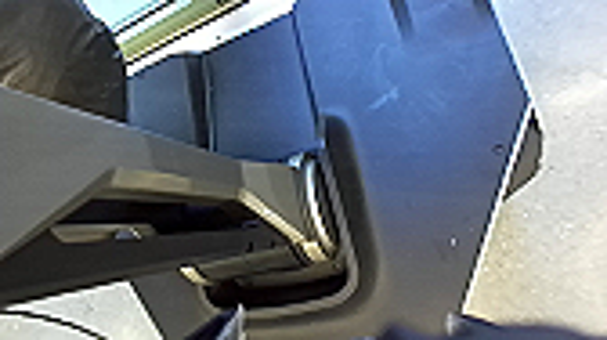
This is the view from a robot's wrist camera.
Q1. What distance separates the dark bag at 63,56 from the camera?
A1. 0.256 meters

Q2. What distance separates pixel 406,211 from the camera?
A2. 0.365 meters

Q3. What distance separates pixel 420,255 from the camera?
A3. 0.354 meters

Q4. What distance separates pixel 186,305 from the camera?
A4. 0.470 meters

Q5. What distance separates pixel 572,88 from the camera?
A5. 0.552 meters

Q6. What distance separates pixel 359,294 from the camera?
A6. 0.364 meters

